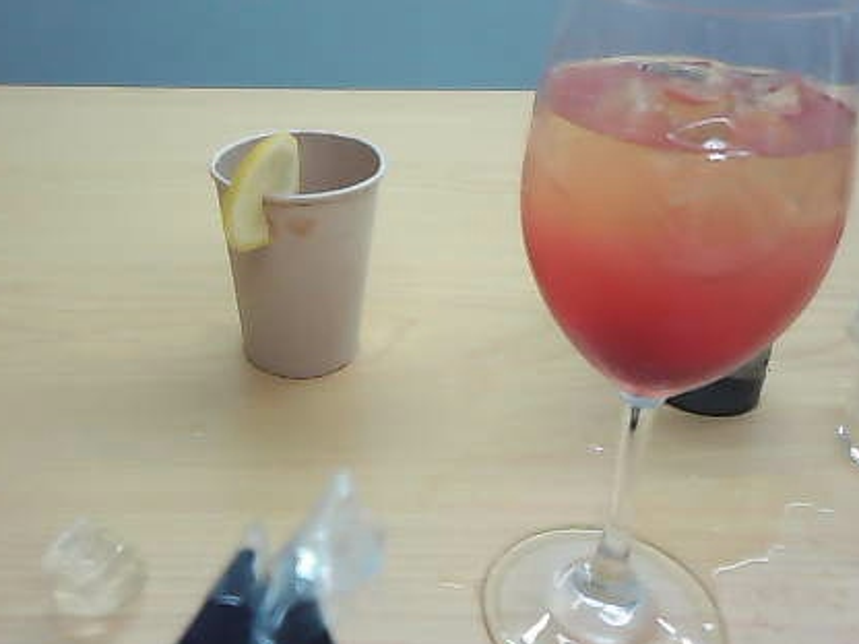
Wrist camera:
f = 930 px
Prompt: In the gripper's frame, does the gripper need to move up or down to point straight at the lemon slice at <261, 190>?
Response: Go down.

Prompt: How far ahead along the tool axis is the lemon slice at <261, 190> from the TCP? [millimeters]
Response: I'd say 260 millimeters.

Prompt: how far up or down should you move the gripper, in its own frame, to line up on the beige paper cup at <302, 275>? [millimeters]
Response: It's 131 millimeters down.

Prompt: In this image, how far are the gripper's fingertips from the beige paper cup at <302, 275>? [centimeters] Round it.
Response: It measures 29 centimeters.

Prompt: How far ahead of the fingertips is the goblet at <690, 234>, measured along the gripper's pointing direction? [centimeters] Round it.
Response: 11 centimeters in the pointing direction.

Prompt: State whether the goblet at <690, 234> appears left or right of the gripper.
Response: The answer is right.

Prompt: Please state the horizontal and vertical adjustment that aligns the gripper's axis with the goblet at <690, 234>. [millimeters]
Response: It's 81 millimeters right and 24 millimeters down.

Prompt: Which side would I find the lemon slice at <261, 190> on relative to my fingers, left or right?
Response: Pretty sure it's left.

